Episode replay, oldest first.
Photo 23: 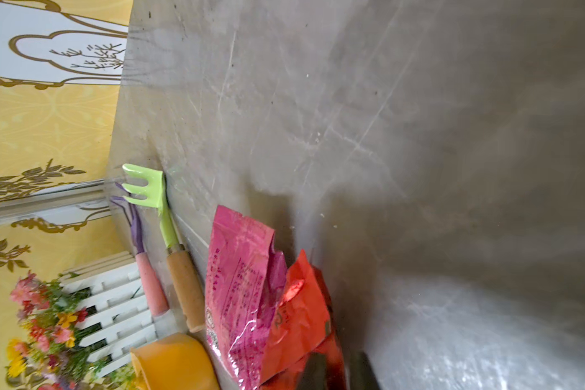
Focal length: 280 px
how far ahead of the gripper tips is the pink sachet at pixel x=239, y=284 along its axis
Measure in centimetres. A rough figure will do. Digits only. 6
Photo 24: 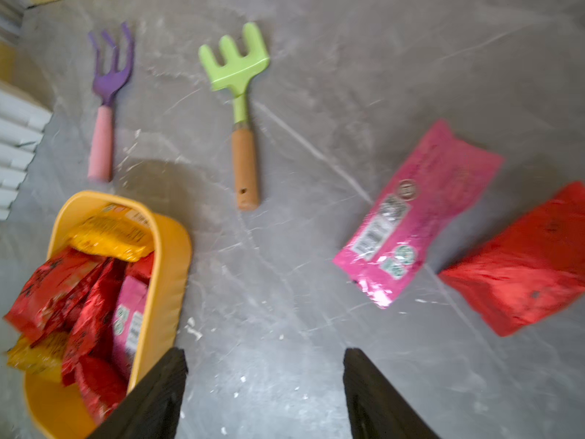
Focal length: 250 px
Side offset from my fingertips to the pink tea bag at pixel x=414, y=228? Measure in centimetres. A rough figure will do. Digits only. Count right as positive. 11
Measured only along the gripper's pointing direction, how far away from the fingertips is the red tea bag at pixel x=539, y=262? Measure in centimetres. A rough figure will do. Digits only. 7
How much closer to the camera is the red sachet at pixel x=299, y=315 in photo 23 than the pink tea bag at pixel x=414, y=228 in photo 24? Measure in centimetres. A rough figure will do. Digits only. 7
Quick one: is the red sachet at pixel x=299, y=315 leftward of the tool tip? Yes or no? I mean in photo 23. Yes
